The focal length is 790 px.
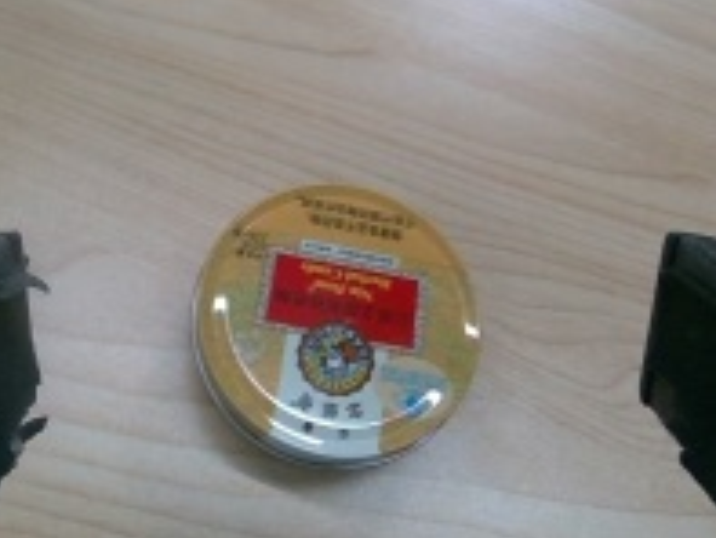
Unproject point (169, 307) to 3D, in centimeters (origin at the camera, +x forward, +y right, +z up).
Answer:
(20.5, -5.0, -1.0)

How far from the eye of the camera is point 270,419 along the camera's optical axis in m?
0.178

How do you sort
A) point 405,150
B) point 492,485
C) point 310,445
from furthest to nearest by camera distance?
1. point 405,150
2. point 492,485
3. point 310,445

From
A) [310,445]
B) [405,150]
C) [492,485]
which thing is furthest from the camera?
[405,150]

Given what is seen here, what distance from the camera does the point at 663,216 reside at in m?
0.251

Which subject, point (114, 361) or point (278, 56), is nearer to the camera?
point (114, 361)

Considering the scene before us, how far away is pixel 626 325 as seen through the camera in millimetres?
234

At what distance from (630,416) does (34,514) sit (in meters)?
0.155

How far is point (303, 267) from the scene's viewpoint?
19.3 cm

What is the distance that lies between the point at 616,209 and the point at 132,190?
5.70 inches

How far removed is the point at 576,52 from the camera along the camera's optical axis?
270 mm

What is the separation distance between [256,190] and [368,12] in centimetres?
7.8

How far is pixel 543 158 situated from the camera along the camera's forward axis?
0.250 meters

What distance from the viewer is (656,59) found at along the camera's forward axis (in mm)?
277

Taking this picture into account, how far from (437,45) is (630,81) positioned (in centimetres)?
6.6

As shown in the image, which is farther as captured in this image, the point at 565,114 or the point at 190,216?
the point at 565,114

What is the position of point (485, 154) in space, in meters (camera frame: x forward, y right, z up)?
(0.246, 0.038, 0.035)

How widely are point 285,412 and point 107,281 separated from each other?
6.3cm

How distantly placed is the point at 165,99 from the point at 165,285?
5.9 cm

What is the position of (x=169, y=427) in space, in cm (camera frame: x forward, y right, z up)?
(19.4, -4.7, -3.9)

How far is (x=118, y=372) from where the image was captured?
0.196 m

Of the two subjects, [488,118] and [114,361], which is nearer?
[114,361]

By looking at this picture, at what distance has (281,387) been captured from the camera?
0.593ft
